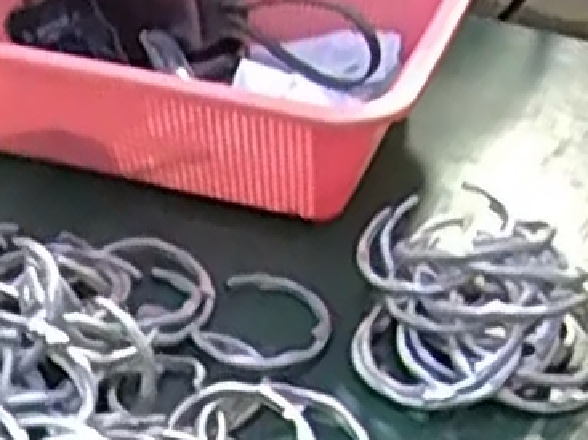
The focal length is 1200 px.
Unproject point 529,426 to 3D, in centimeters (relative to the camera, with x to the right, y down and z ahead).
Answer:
(9.2, 8.1, 47.5)

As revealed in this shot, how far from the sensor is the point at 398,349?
1.635 ft

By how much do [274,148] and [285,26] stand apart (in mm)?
165

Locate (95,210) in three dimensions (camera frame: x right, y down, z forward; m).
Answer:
(-0.099, -0.005, 0.596)

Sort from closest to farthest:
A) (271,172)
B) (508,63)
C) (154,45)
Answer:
(271,172) < (154,45) < (508,63)

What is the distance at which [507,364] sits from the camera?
477 mm

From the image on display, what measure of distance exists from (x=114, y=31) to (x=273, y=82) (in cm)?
9.3

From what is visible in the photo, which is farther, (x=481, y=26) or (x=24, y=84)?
(x=481, y=26)

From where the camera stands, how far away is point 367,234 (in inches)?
20.73

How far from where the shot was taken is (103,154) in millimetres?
581

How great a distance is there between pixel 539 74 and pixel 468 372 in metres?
0.270

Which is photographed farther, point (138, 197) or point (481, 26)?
point (481, 26)

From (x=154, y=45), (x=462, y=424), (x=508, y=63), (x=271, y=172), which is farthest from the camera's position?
(x=508, y=63)

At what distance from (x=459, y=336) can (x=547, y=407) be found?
1.72 inches

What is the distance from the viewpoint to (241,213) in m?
0.581

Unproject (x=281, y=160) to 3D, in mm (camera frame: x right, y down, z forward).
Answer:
(-6, -26, 542)

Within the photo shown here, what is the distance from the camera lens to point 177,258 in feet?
1.768

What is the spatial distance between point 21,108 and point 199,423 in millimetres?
201

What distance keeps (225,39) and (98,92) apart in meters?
0.128

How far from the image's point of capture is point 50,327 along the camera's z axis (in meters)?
0.439

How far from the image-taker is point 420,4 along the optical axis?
2.146 feet

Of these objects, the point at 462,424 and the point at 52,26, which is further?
the point at 52,26

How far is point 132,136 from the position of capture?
1.844ft
